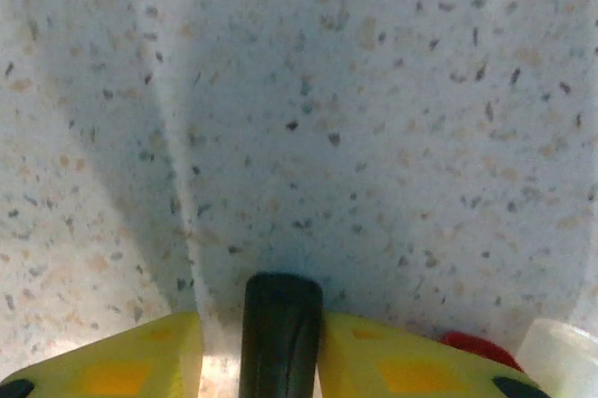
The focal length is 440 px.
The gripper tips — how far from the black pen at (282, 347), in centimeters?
Around 1.2 centimeters
